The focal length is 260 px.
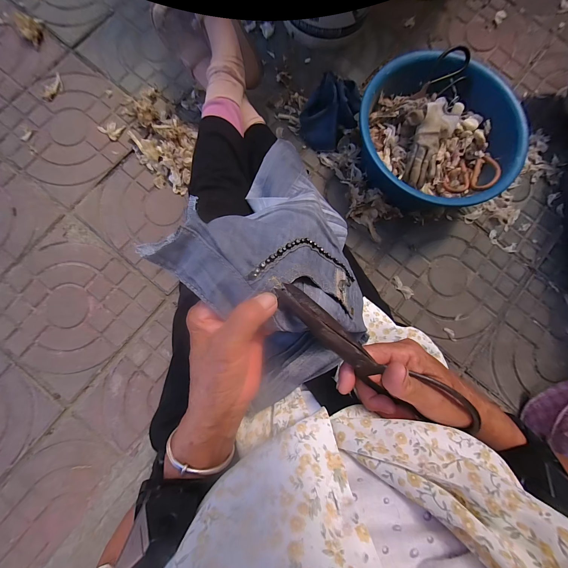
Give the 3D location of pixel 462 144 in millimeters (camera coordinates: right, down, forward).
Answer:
(395, -308, 574)

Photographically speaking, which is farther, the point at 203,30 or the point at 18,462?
the point at 18,462

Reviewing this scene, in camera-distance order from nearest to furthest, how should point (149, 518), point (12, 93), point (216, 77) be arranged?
point (149, 518), point (216, 77), point (12, 93)

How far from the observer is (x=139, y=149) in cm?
61.7

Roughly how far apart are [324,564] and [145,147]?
74.9cm

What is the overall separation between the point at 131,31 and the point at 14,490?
3.576 ft

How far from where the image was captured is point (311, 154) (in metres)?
0.641

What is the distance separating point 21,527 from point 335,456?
2.491ft

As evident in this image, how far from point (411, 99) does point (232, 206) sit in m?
0.453

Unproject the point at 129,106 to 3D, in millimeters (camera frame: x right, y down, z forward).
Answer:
(-385, -440, 643)

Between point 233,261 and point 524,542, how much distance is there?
0.232 m

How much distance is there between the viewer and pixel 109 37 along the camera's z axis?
664mm

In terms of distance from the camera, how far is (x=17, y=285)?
1.910 ft

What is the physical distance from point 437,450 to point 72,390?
0.700 meters

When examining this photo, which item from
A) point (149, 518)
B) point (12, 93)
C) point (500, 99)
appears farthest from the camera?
point (12, 93)

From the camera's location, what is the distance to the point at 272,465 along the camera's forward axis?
0.178 m

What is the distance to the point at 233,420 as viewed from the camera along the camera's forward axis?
0.692 ft

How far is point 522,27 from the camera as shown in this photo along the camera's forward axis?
0.695 m

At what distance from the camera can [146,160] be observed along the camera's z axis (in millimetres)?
620

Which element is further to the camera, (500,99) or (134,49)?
(134,49)

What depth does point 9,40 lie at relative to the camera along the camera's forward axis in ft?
2.137

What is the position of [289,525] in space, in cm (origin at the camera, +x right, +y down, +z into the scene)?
(0.3, 13.1, 14.1)

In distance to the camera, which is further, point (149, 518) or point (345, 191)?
point (345, 191)
